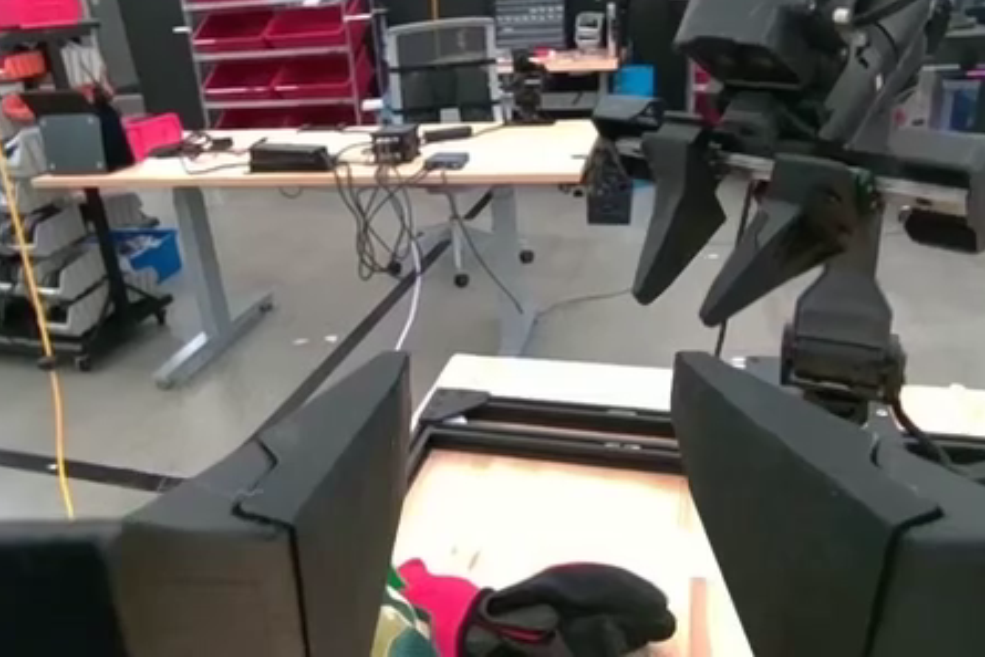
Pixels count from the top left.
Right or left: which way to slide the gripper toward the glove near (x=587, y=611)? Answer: right
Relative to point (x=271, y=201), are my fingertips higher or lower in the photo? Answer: lower
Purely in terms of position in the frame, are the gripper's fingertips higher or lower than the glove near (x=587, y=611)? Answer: higher
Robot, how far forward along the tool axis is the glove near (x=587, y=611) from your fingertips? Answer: 10in
